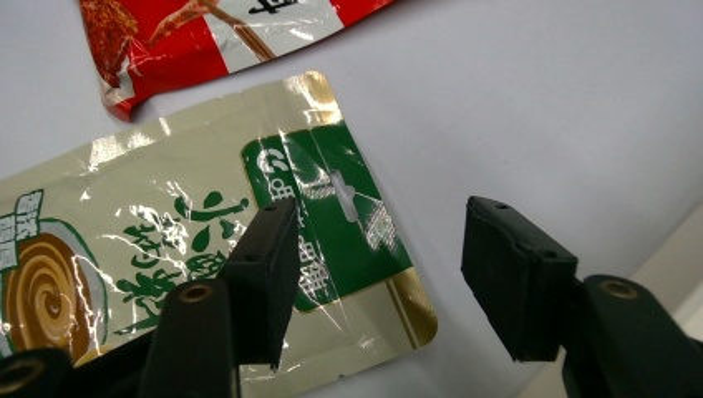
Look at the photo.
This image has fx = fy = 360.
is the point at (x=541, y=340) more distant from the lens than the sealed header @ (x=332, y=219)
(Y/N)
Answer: N
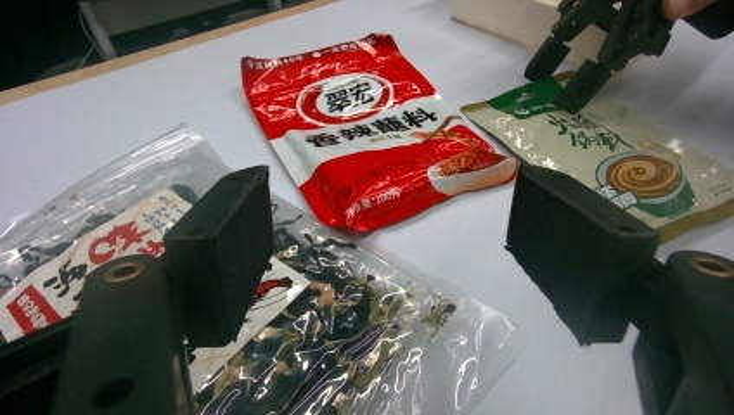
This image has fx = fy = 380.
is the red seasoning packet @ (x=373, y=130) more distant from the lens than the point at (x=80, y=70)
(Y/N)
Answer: N
